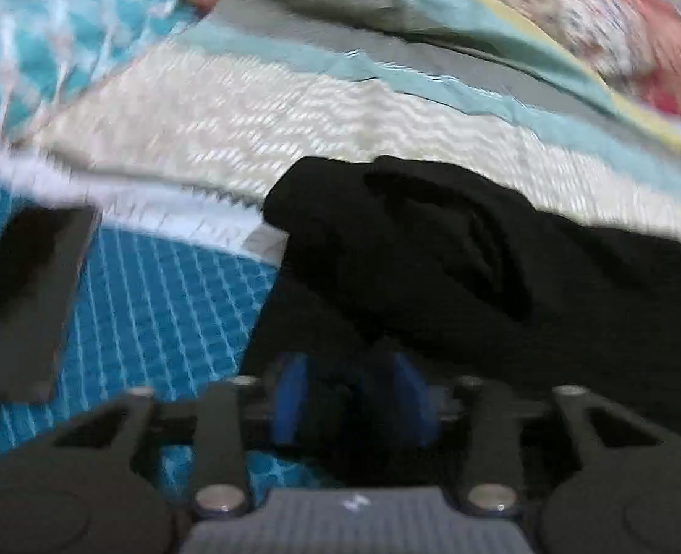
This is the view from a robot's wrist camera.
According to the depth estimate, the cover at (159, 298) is 26.9 centimeters from the camera.
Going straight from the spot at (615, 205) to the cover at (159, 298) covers 45.4 centimeters.
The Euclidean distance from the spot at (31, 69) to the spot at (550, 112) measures 65.3 centimeters.
